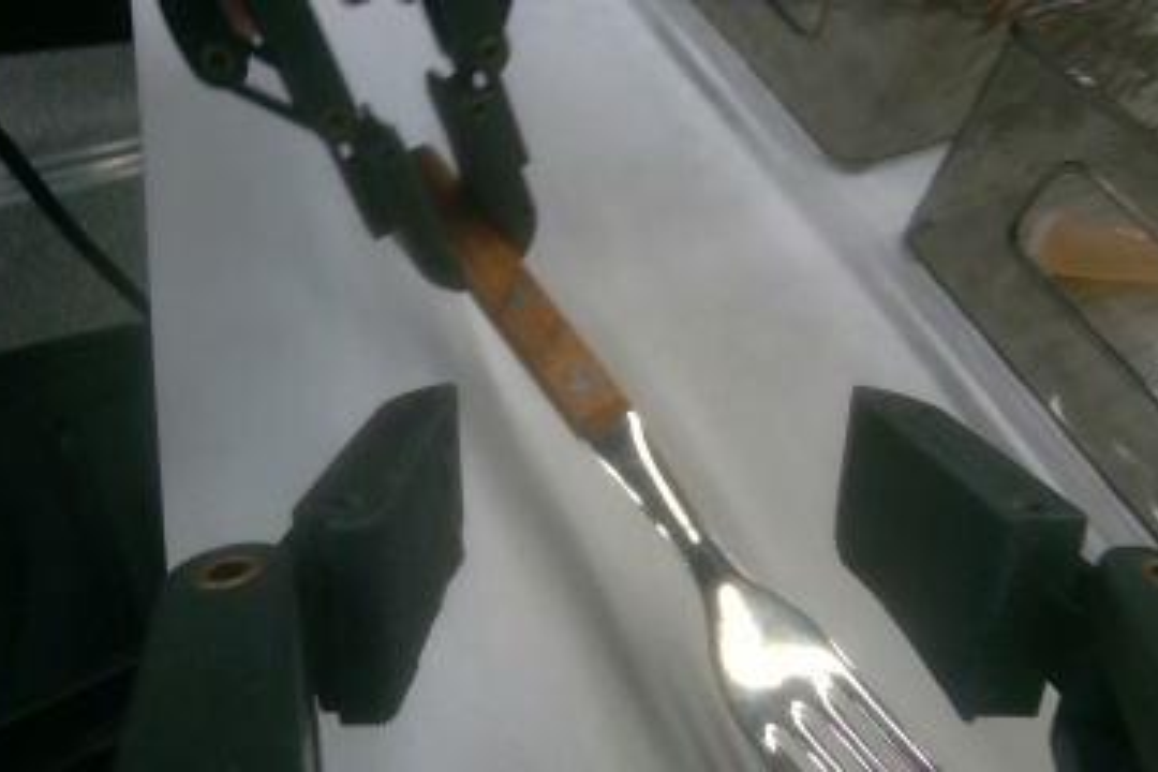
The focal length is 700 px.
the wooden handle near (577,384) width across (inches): 0.5
